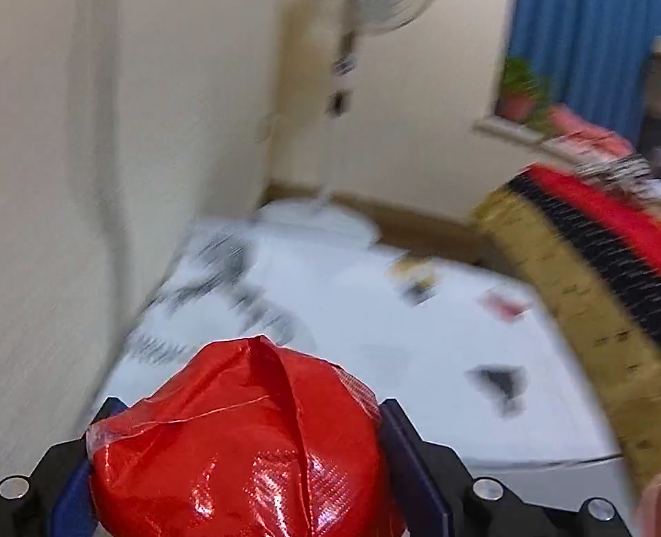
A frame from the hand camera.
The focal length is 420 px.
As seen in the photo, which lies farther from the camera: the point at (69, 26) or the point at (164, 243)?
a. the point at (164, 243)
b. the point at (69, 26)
a. the point at (164, 243)

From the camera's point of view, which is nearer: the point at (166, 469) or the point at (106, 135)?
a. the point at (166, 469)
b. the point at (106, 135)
a. the point at (166, 469)

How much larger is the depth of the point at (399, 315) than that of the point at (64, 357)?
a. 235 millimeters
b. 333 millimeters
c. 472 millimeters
a. 235 millimeters

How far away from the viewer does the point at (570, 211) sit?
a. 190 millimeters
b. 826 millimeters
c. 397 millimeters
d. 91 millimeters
b. 826 millimeters

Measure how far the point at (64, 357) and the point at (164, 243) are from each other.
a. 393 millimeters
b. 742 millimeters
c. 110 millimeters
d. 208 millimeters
d. 208 millimeters

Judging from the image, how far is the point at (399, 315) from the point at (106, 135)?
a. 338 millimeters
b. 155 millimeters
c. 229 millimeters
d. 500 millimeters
a. 338 millimeters

